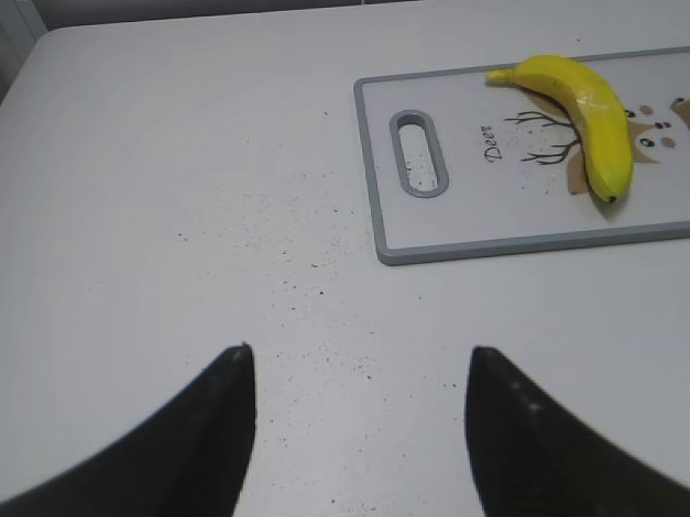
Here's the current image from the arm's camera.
Query: is the surface at 458,95 further away than 93 centimeters from cam
Answer in JSON.
Result: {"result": false}
Query: Measure how far the surface at 458,95 and the surface at 401,149 are from each other. Answer in cm. Answer in JSON.
Result: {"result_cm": 9.1}
Query: Report the point-to-point distance between the surface at 379,462 and the surface at 384,58. Answer in cm. Answer in JSON.
Result: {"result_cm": 40.7}
Query: Which is the more distant of the surface at 458,367 and the surface at 524,414? Answer in JSON.
Result: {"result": "surface at 458,367"}
Query: Which is at less depth: the surface at 379,462 or the surface at 401,149? Answer in JSON.
Result: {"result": "surface at 379,462"}
